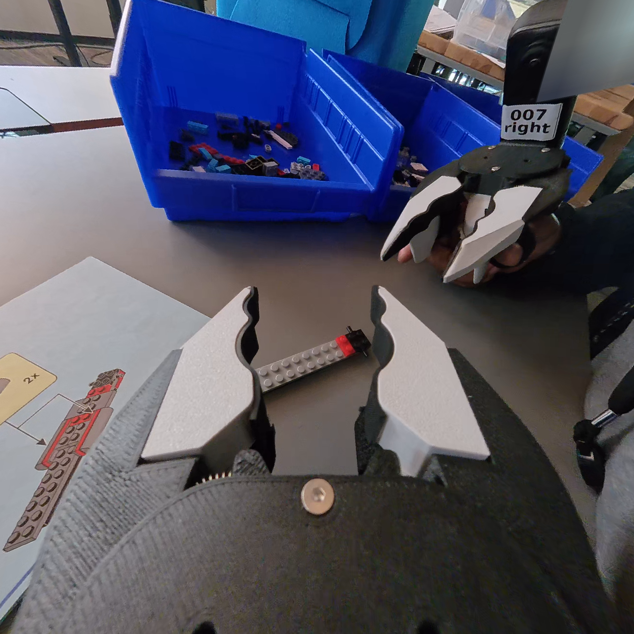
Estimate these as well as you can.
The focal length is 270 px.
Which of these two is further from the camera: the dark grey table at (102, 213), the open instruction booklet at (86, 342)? The dark grey table.
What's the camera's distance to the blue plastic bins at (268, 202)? 24.1 cm.
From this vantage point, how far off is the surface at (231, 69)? 36.9 cm.
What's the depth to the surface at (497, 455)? 6.1 cm.
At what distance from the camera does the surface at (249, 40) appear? 35.5 cm.
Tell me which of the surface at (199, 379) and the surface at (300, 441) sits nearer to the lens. The surface at (199, 379).
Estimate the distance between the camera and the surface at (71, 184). 24.2 cm.
